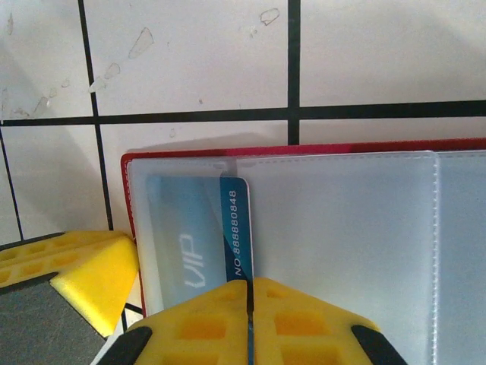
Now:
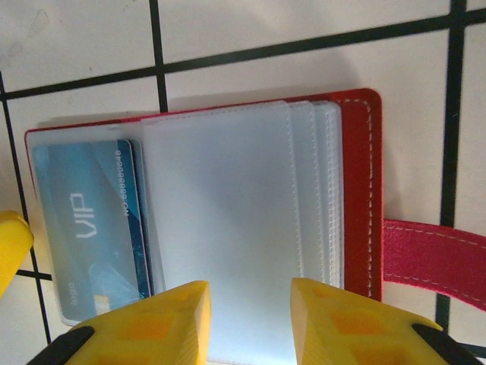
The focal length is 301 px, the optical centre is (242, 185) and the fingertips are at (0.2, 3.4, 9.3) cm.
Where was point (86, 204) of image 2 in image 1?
[196, 250]
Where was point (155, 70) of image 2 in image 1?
[287, 113]
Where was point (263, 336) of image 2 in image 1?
out of view
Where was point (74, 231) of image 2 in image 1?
[183, 277]
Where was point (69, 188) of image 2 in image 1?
[179, 227]
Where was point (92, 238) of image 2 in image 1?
[200, 289]
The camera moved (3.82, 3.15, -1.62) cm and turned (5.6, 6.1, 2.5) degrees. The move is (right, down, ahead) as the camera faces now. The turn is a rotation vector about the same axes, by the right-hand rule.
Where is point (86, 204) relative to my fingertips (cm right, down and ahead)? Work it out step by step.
In image 1: (196, 250)
Lens distortion: small
With the camera's turn undone = (196, 250) rotated by (-5.6, -6.1, -2.5) degrees = (165, 286)
Parallax in y = 286 - 204 = 82 px
Pixels from centre = 286 - 185 = 101 px
Depth = (focal length * move down - pixels from centre * move ahead) / parallax = (301 * 3.15 - 101 * (-1.62)) / 82 = (948.15 - (-163.62)) / 82 = 1111.77 / 82 = 13.6 cm
Right of the camera = (x - centre x) * depth / focal length = (86 - 242) * 13.6 / 301 = -7.0 cm
Down from the camera = (y - centre y) * depth / focal length = (204 - 185) * 13.6 / 301 = 0.9 cm
From the fingertips = (right, down, depth) - fingertips = (-7.0, 0.9, 13.6) - (0.2, 3.4, 9.3) = (-7.2, -2.5, 4.3) cm
Between the fingers? no
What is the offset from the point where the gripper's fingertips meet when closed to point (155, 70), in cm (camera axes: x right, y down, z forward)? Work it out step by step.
In image 1: (287, 113)
Lens distortion: small
With the camera's turn undone = (287, 113) rotated by (-5.6, -6.1, -2.5) degrees = (252, 143)
Parallax in x = 252 - 155 = 97 px
Pixels from centre = 252 - 242 = 10 px
Depth = (focal length * move right - pixels from centre * move ahead) / parallax = (301 * 3.82 - 10 * (-1.62)) / 97 = (1149.82 - (-16.2)) / 97 = 1166.02 / 97 = 12.0 cm
Right of the camera = (x - centre x) * depth / focal length = (155 - 242) * 12.0 / 301 = -3.5 cm
Down from the camera = (y - centre y) * depth / focal length = (70 - 185) * 12.0 / 301 = -4.6 cm
From the fingertips = (right, down, depth) - fingertips = (-3.5, -4.6, 12.0) - (0.2, 3.4, 9.3) = (-3.7, -8.0, 2.7) cm
Between the fingers? no
